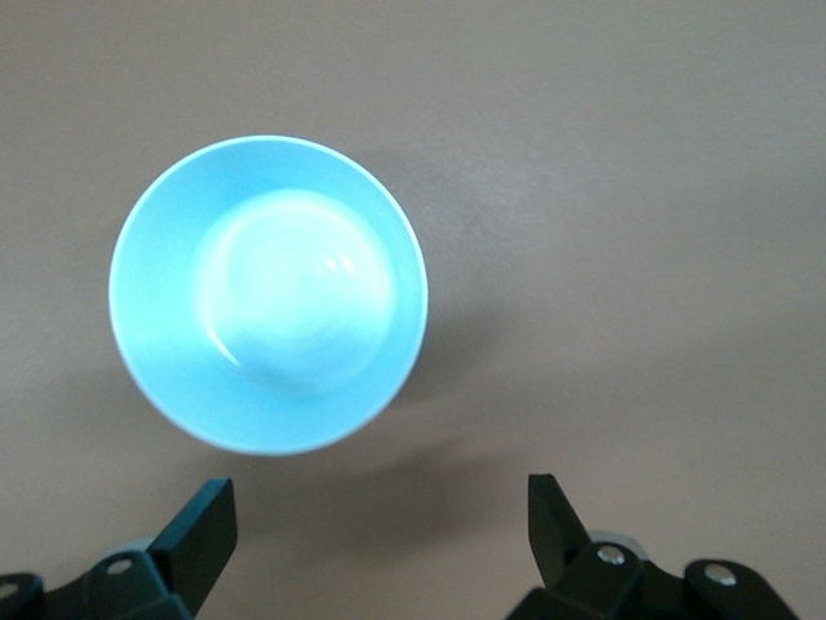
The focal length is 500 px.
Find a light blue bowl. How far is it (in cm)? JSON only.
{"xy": [267, 280], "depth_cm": 23.3}
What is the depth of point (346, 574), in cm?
24.5
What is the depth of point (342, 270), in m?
0.233
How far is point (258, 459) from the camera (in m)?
0.242
